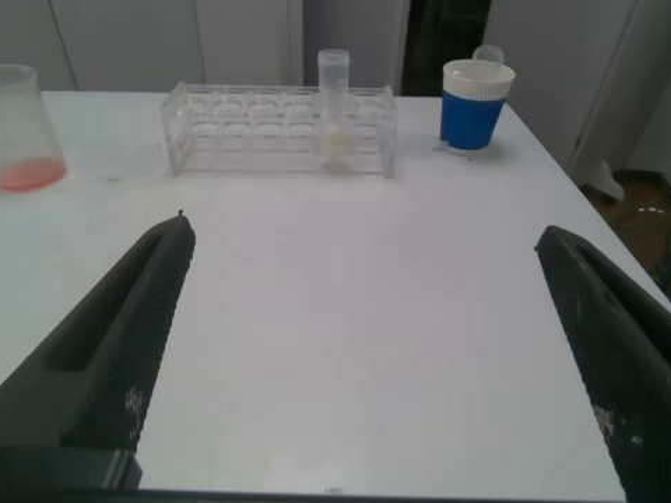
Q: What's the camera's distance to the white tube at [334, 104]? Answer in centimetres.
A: 46.9 cm or so.
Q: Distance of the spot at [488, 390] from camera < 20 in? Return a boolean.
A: true
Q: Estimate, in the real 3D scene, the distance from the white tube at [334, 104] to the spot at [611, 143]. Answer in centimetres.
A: Roughly 162.1 cm in a straight line.
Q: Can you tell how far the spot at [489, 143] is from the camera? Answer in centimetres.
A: Close to 56.1 cm.
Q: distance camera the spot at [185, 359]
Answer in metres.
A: Approximately 0.301 m.
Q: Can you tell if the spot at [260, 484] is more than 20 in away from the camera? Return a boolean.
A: false
